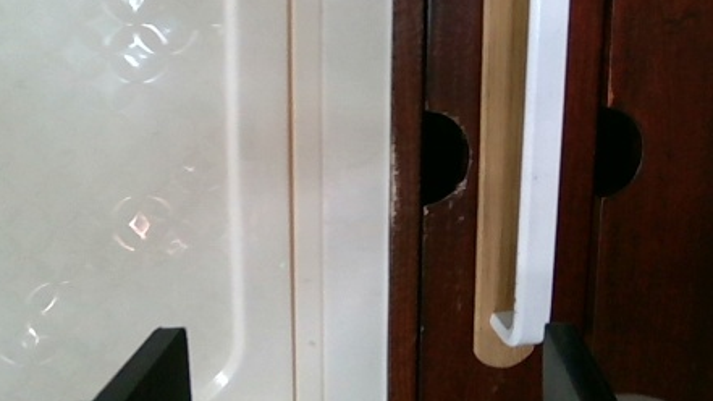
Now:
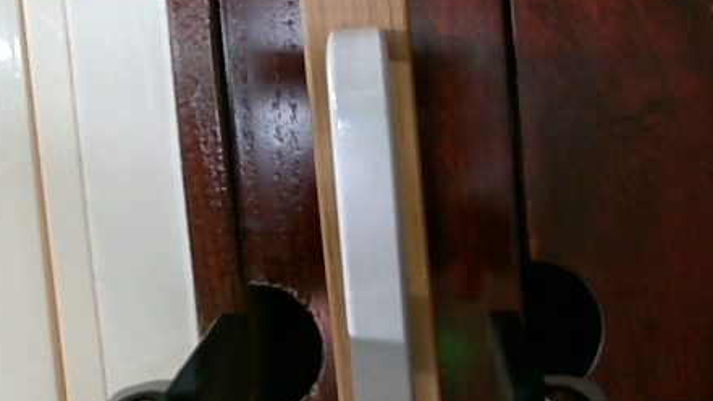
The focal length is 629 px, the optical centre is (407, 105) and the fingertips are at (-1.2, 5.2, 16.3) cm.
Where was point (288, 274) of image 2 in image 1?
[454, 106]
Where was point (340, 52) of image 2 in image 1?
out of view
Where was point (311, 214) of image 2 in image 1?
[474, 65]
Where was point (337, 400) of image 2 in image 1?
[477, 193]
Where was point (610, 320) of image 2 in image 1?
[647, 150]
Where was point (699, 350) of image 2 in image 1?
[694, 172]
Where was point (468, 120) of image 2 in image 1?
[579, 11]
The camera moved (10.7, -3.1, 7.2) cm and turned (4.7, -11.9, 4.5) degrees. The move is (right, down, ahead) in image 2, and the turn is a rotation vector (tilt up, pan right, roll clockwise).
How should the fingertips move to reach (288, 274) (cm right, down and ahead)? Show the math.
Same point in image 1: (454, 106)
Lens distortion: small
With the camera's turn undone = (454, 106) rotated by (-4.7, 11.9, -4.5) degrees = (592, 150)
Disparity in x = 592 - 288 = 304 px
Pixels from centre = 592 - 407 = 185 px
Depth = (focal length * move right - pixels from centre * move ahead) / disparity = (629 * 10.7 - 185 * 7.2) / 304 = (6730.3 - 1332) / 304 = 5398.3 / 304 = 17.8 cm
Right of the camera = (x - centre x) * depth / focal length = (288 - 407) * 17.8 / 629 = -3.4 cm
Down from the camera = (y - centre y) * depth / focal length = (274 - 105) * 17.8 / 629 = 4.8 cm
Offset = (right, down, depth) - fingertips = (-3.4, 4.8, 17.8) - (-1.2, 5.2, 16.3) = (-2.2, -0.4, 1.5) cm
Between the fingers? no
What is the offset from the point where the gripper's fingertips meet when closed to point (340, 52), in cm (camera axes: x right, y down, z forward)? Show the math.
Same point in image 1: out of view, so can't triangulate
Depth ~ 14.6 cm
Right of the camera = (x - centre x) * depth / focal length = (340 - 407) * 14.6 / 629 = -1.6 cm
Down from the camera = (y - centre y) * depth / focal length = (52 - 105) * 14.6 / 629 = -1.2 cm
Offset = (right, down, depth) - fingertips = (-1.6, -1.2, 14.6) - (-1.2, 5.2, 16.3) = (-0.4, -6.4, -1.7) cm
Between the fingers? no
